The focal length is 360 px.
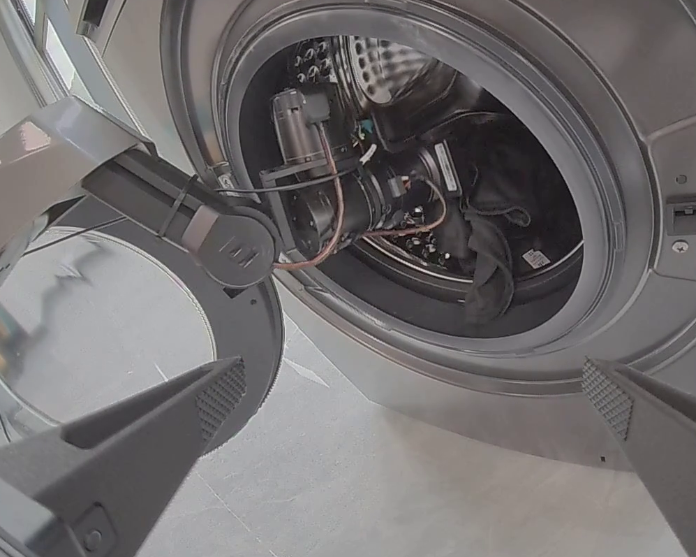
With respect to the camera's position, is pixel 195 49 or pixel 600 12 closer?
pixel 600 12

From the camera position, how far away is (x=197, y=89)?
0.888 feet

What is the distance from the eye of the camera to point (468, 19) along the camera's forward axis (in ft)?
0.386

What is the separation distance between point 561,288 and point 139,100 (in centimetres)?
46.0

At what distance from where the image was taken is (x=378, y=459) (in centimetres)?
64.1

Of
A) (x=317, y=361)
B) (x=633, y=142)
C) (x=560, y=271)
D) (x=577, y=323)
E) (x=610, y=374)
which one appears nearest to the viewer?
(x=610, y=374)

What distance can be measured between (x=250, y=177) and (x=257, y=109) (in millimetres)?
69

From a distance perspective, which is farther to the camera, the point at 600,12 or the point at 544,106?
the point at 544,106

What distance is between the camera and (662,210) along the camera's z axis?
133 millimetres

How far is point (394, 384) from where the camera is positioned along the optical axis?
555mm

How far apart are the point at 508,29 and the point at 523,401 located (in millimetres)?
367

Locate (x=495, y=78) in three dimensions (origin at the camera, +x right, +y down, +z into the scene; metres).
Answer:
(0.062, -0.083, 0.128)

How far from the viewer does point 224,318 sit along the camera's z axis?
0.414 metres

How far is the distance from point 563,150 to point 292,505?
29.10 inches

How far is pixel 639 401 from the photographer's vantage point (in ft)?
0.219

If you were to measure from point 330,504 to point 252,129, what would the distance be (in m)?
0.626

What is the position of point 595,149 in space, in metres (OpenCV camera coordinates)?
(0.109, -0.052, 0.130)

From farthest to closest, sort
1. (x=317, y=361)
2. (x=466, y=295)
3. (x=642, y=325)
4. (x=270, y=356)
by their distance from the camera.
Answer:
(x=317, y=361), (x=270, y=356), (x=466, y=295), (x=642, y=325)

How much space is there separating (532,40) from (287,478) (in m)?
0.795

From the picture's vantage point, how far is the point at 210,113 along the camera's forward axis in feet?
0.945

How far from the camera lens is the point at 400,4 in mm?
127

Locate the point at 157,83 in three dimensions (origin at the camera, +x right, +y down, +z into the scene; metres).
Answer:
(-0.185, -0.169, 0.290)

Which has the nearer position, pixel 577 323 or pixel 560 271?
pixel 577 323
